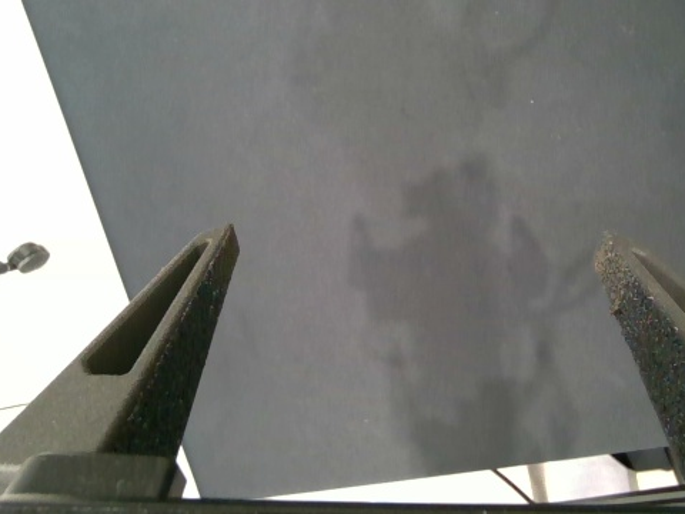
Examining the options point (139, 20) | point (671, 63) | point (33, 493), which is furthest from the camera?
point (139, 20)

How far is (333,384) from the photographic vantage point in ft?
1.165

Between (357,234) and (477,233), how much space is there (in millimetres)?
82

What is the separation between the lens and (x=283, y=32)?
1.010 ft

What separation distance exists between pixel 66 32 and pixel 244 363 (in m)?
0.272

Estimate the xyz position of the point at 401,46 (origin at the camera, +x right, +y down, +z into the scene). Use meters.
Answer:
(0.038, -0.135, 0.294)

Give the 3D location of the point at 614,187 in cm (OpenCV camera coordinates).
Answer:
(17.3, -4.4, 28.1)

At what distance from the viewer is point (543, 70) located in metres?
0.277

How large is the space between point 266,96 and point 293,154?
1.69 inches

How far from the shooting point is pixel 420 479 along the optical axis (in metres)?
0.356

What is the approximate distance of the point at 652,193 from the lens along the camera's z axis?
0.907ft

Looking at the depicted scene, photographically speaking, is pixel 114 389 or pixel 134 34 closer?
pixel 114 389

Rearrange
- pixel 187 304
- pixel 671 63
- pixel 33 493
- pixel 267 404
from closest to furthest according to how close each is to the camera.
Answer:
pixel 33 493, pixel 187 304, pixel 671 63, pixel 267 404

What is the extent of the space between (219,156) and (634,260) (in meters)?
0.288

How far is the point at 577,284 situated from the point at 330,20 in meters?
0.238

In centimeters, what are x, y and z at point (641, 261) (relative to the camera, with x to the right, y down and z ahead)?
(7.1, 0.1, 10.5)

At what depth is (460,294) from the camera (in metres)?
0.319

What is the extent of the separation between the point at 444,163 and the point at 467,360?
0.461 ft

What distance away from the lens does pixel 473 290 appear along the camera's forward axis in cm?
31.6

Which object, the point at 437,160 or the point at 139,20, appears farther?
the point at 139,20

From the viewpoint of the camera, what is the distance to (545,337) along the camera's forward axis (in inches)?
12.24

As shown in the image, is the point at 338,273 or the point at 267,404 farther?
the point at 267,404

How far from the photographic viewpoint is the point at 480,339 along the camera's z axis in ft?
1.056
